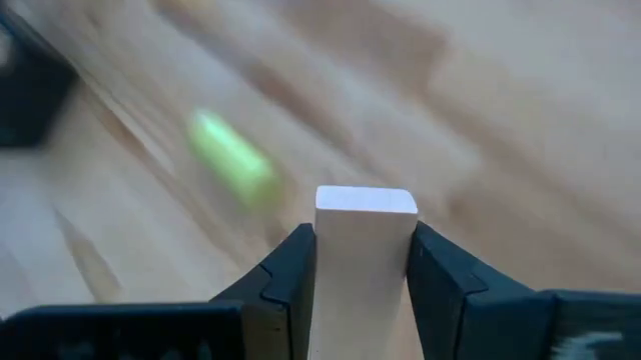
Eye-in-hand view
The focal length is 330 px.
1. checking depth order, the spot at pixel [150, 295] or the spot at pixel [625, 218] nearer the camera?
spot at pixel [625, 218]
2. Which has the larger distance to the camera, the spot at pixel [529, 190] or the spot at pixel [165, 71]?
spot at pixel [165, 71]
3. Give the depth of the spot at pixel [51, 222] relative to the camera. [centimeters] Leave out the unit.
28.9
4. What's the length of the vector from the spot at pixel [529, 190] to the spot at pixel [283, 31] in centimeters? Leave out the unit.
17.1
